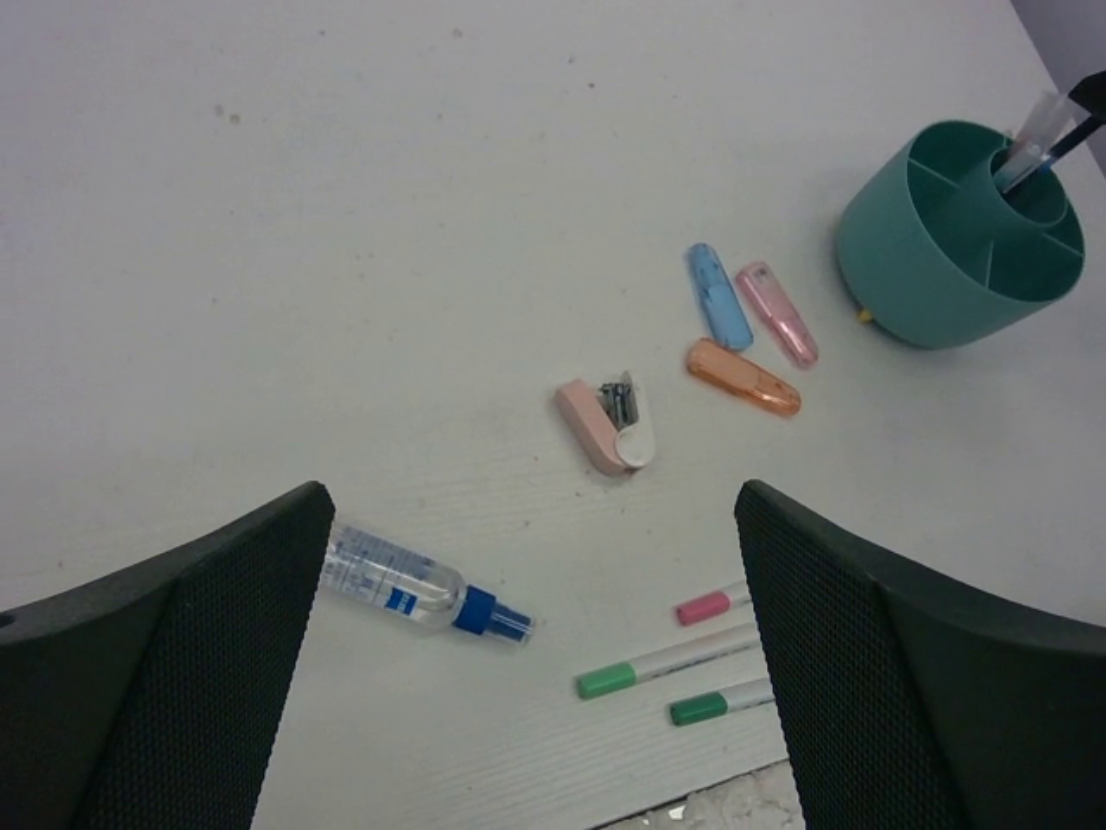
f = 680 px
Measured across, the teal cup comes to 14 centimeters.
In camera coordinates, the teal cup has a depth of 44 centimeters.
